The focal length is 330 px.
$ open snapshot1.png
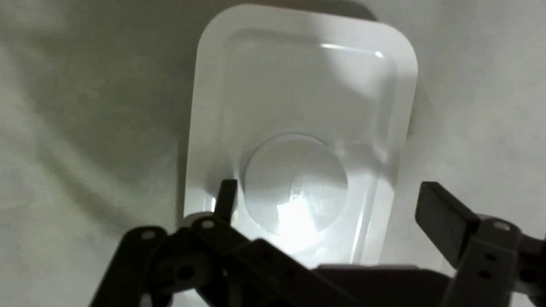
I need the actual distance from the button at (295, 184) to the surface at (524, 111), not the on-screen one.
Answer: 0.149 m
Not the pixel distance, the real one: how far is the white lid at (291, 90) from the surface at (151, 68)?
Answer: 0.078 m
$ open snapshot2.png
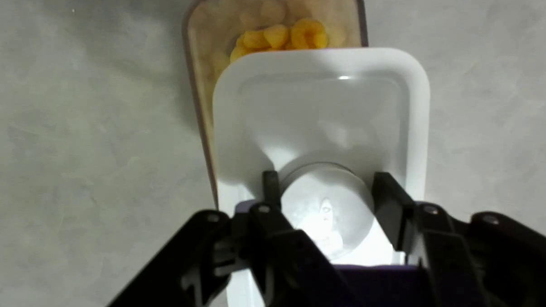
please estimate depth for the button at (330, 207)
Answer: 0.163 m
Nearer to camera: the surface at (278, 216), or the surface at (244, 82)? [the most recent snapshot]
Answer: the surface at (278, 216)
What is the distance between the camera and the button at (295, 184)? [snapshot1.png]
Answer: 0.187 m
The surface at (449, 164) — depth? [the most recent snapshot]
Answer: 0.353 m
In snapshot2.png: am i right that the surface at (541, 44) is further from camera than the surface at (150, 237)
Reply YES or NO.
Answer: NO
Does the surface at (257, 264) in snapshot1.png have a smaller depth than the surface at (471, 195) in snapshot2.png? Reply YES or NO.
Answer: YES
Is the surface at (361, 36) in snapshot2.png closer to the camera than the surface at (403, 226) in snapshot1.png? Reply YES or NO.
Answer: NO
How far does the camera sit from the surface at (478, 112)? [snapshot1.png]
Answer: 0.204 m
